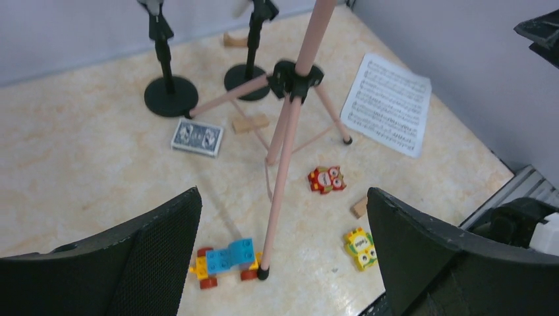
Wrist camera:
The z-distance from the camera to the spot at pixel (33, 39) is 54.2 cm.
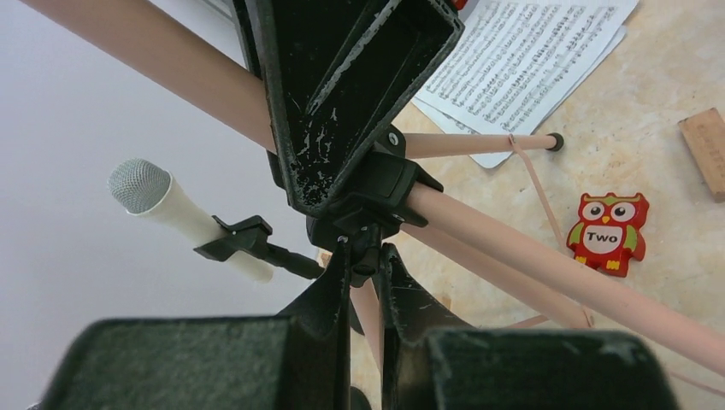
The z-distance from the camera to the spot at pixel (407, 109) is 66.9 cm.
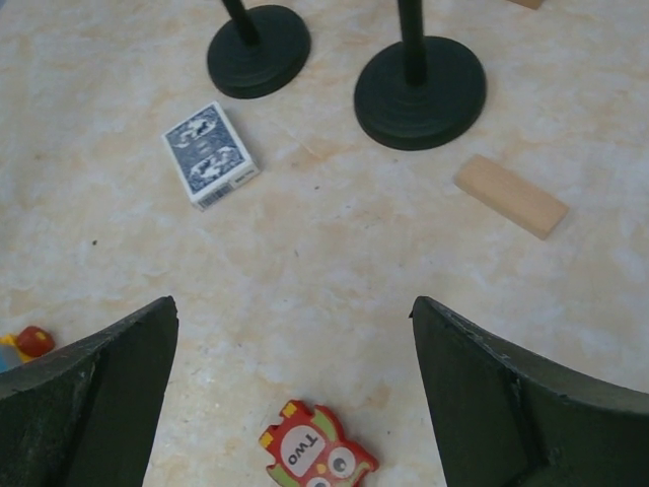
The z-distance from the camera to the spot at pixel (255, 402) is 31.8 cm.
